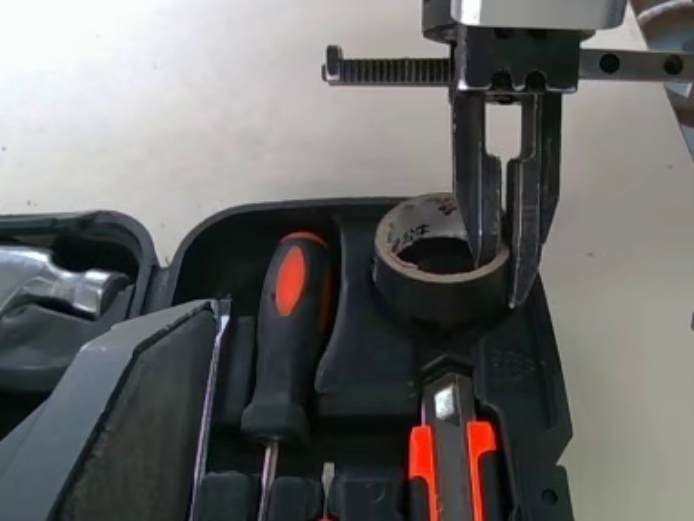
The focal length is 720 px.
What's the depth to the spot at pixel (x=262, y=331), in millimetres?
257 mm
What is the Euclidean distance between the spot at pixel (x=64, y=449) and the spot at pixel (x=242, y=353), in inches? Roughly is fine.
8 in
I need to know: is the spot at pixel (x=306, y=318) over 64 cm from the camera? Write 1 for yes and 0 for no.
0
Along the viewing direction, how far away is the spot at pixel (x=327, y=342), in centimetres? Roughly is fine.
26 cm
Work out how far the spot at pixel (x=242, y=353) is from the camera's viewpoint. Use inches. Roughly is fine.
10 in
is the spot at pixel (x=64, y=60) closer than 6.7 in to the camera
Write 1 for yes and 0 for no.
0
